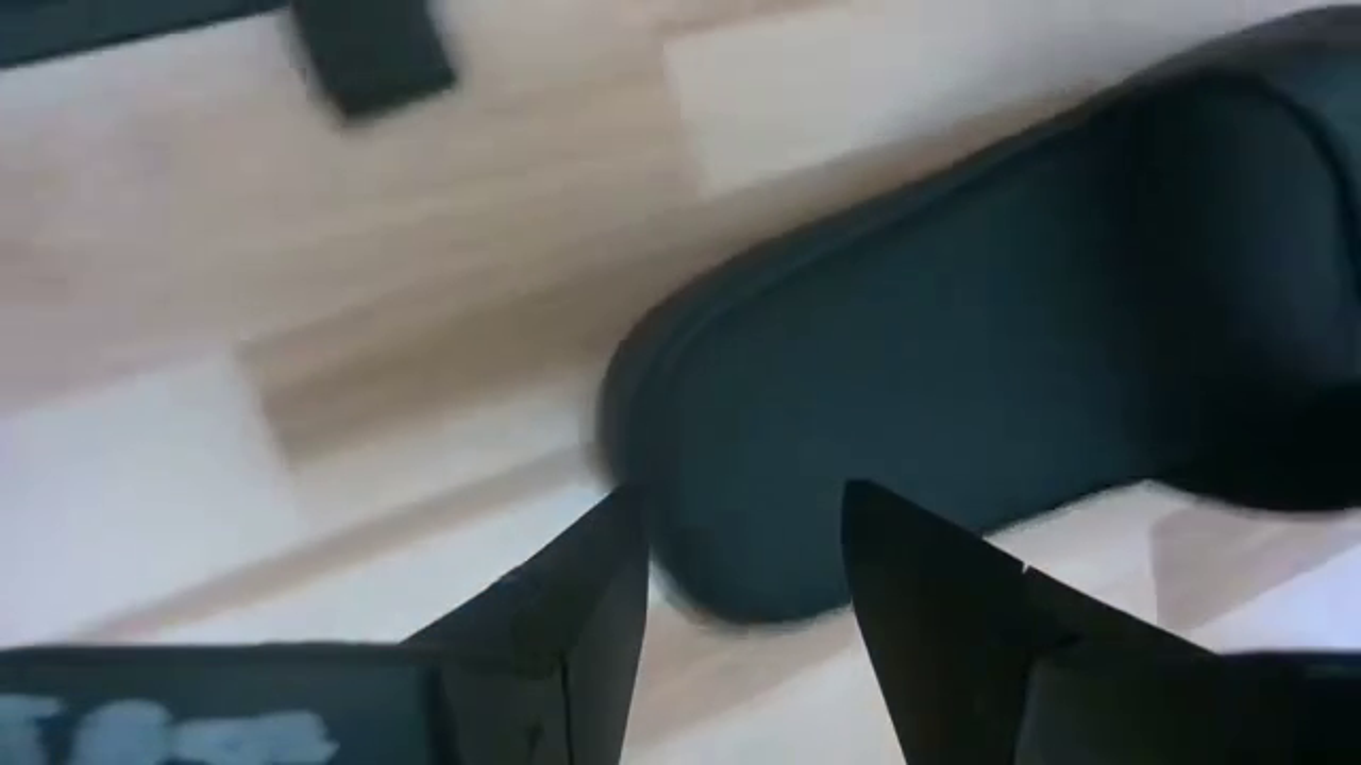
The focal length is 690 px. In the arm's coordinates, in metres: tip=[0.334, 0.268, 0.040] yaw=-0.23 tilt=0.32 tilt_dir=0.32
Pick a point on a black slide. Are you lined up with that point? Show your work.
Black slide: at (1004, 343)
Where the gripper would land: (694, 448)
Error right in the image ≈ 0.074 m
Error up in the image ≈ 0.019 m
Image right, in the arm's axes = (cos(yaw), sin(yaw)) = (cos(-0.23), sin(-0.23)) = (0.974, -0.228)
Image up, in the arm's axes = (-sin(yaw), cos(yaw)) = (0.228, 0.974)
Move = error right × image right + error up × image up = 0.074 × (0.974, -0.228) + 0.019 × (0.228, 0.974) = (0.076, 0.002) m
Target = tip + move = (0.334, 0.268) + (0.076, 0.002) = (0.410, 0.270) m
Length of the move = √(0.076² + 0.002²) = 0.076 m
Lined up (within 0.02 m)? 0.076 ≥ 0.02, so no
